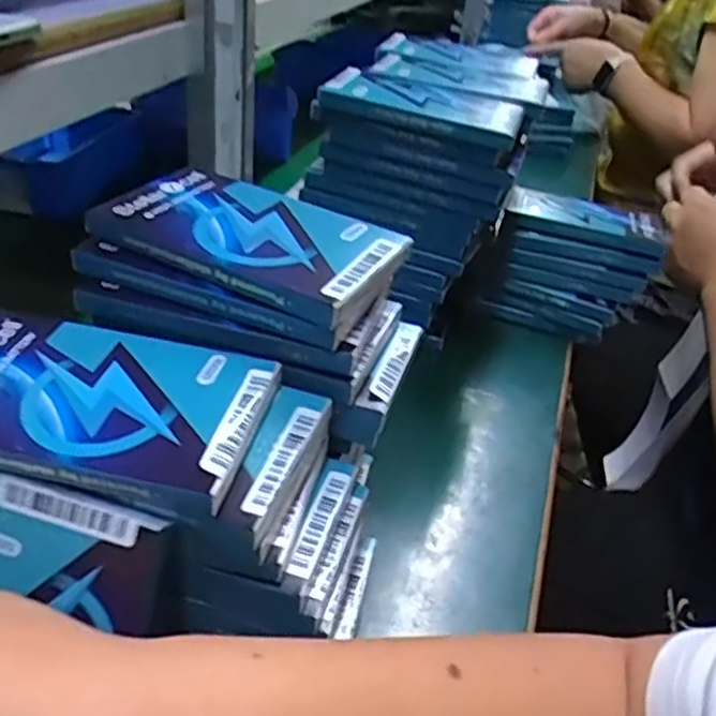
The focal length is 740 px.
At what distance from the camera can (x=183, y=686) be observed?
8.60 inches

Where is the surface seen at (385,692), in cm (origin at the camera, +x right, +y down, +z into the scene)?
(0.9, 10.9, 23.9)

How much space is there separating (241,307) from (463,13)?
1535 mm

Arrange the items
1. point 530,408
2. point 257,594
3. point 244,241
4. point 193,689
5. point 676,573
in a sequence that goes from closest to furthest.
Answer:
point 193,689 < point 257,594 < point 244,241 < point 530,408 < point 676,573

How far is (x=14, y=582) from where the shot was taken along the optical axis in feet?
0.92

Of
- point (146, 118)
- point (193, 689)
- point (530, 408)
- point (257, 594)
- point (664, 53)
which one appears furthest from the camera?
point (664, 53)

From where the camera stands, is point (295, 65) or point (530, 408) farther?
point (295, 65)

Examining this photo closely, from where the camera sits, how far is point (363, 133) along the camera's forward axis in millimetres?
502

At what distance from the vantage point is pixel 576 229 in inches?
24.20

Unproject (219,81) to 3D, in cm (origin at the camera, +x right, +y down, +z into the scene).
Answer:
(-10.5, -20.9, 55.9)

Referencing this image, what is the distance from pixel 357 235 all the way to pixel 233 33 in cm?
27.1

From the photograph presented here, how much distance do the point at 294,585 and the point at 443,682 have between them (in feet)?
0.24

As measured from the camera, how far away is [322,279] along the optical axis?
319mm

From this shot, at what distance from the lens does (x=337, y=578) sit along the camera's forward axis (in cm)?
31.9

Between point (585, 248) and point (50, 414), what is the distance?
464mm

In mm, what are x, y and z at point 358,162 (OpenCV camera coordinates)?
(0, -138, 521)

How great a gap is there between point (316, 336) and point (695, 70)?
0.90 metres

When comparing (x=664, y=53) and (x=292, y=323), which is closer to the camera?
(x=292, y=323)

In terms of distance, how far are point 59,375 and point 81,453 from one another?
0.153ft

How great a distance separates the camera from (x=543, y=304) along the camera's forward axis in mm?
638

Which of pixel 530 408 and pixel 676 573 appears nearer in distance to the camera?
pixel 530 408

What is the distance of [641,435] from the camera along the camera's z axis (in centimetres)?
85.0

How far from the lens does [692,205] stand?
629 millimetres
